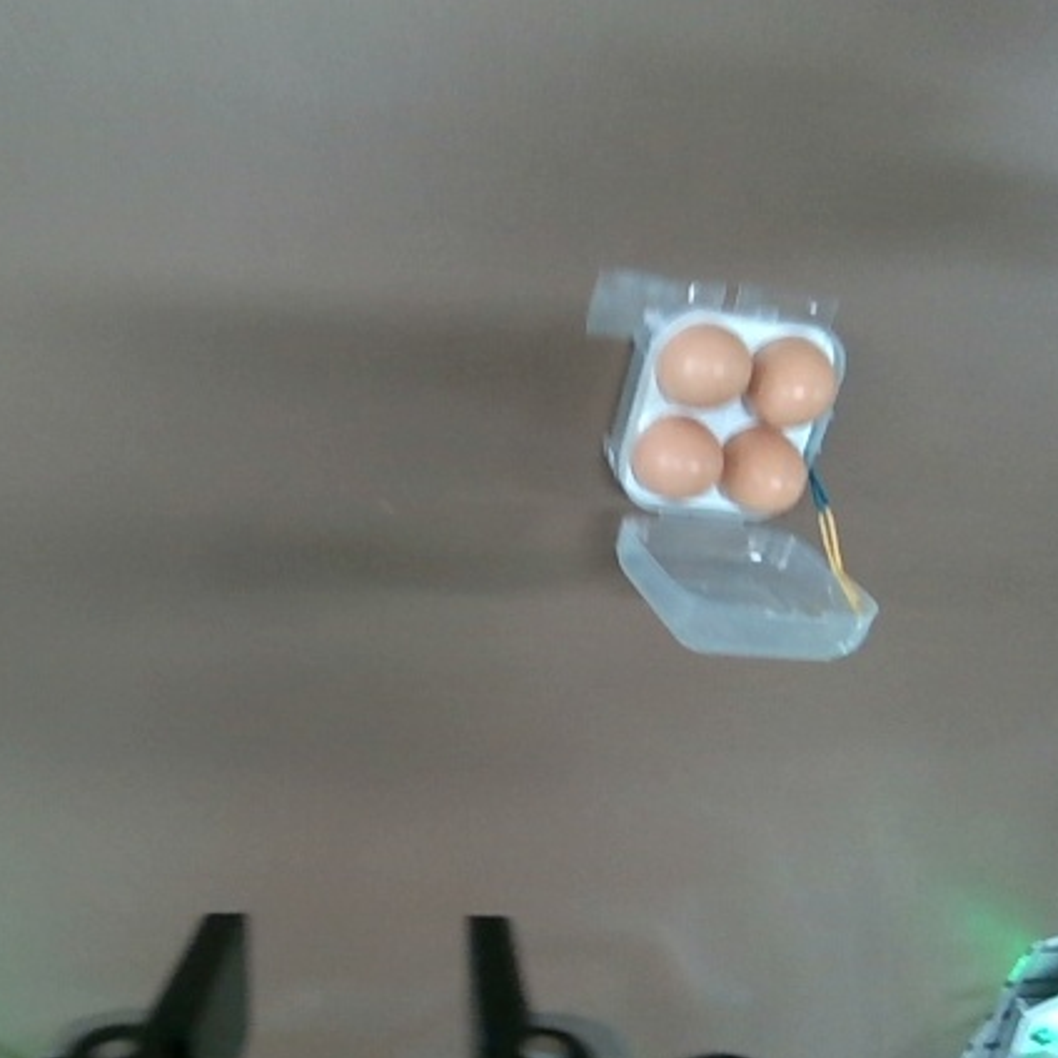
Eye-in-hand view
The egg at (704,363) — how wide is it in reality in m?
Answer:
To fit around the egg at (704,363), the fingers should spread 0.042m.
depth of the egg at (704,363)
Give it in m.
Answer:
The egg at (704,363) is at a depth of 0.448m.
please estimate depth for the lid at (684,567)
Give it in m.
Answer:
The lid at (684,567) sits 0.459m from the camera.
